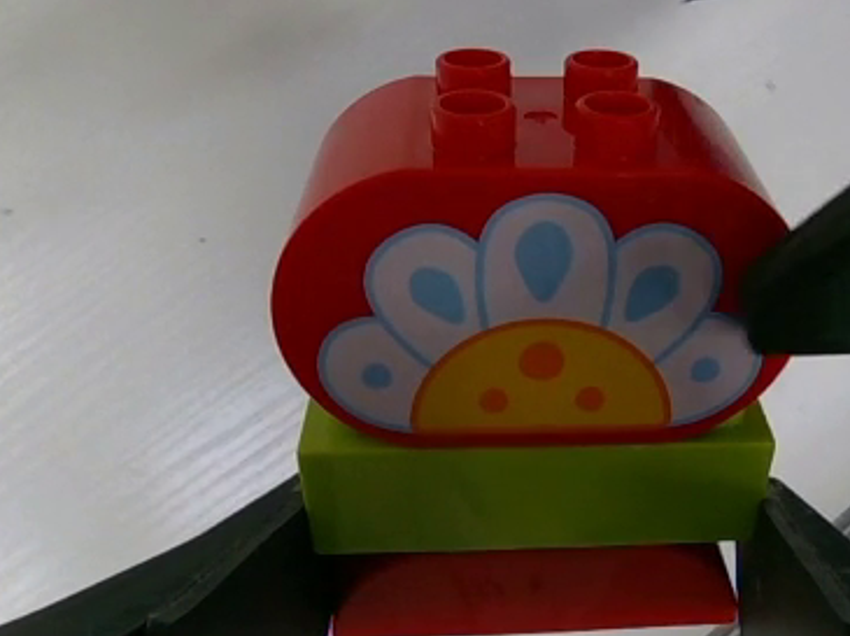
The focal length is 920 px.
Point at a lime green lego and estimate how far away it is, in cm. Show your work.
Position in the image: (378, 497)
Opposite edges: (301, 478), (767, 481)
Size in the image = sqrt((767 - 301)^2 + (481 - 478)^2) = 466 px
True size ≈ 6.3 cm
Distance from the camera = focal length * true size / size in the image = 920 * 6.3 / 466 = 12.4 cm
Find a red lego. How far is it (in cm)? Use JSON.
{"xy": [518, 252], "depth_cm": 10.2}
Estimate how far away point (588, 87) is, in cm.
11.2
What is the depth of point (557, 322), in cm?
10.8
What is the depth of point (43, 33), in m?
0.210
